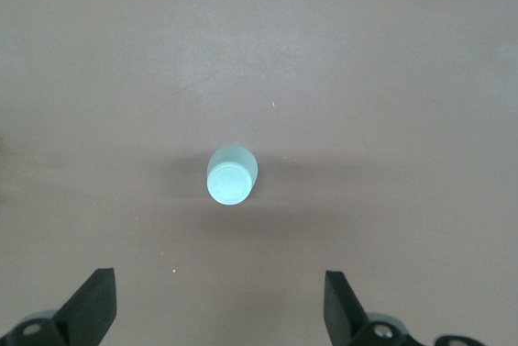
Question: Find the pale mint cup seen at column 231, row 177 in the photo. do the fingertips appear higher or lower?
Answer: lower

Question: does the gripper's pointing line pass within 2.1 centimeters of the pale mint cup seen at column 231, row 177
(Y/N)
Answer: Y

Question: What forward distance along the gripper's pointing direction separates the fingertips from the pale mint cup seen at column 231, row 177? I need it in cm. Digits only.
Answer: 28.1

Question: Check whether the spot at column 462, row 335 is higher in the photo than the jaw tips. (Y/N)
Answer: N

